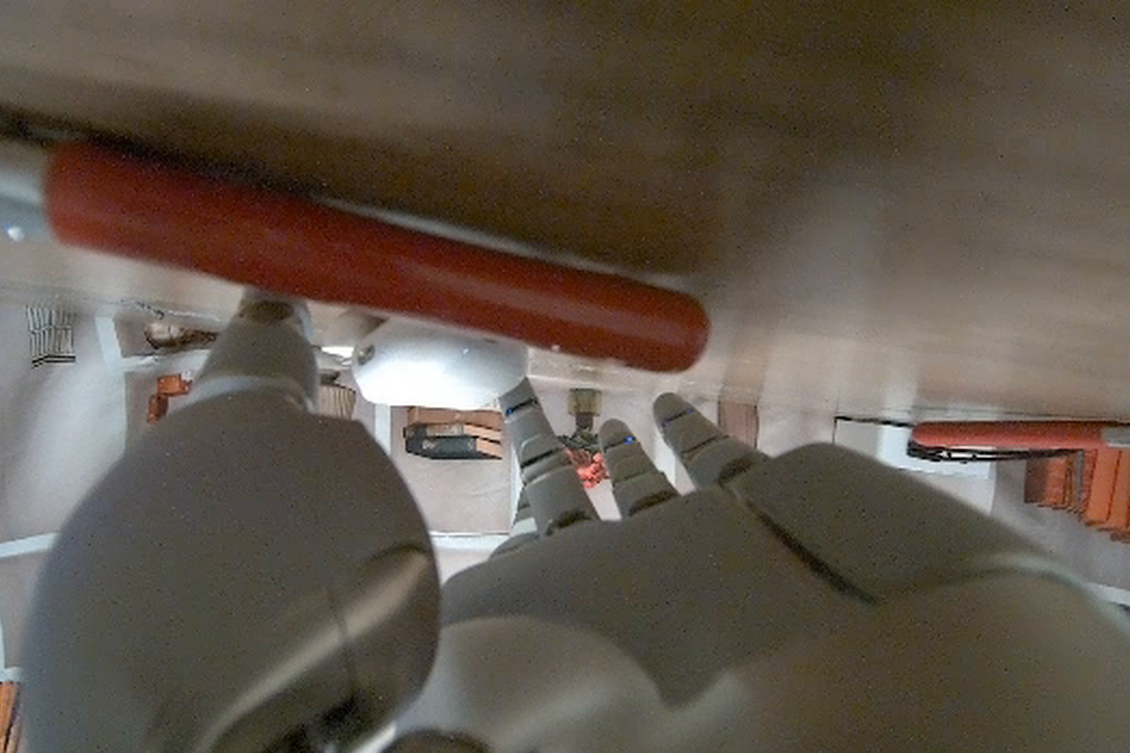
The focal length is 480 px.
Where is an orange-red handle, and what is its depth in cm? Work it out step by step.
Pixel: (363, 259)
Opposite edges: (44, 185), (703, 350)
Span in the image = sqrt((703 - 44)^2 + (350 - 185)^2) = 679 px
Actual span ≈ 8.5 cm
Distance = focal length * actual span / span in the image = 480 * 8.5 / 679 = 6.0 cm
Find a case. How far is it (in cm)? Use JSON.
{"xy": [436, 367], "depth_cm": 14.0}
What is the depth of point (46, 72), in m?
0.043
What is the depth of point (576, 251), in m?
0.073
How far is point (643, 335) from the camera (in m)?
0.071
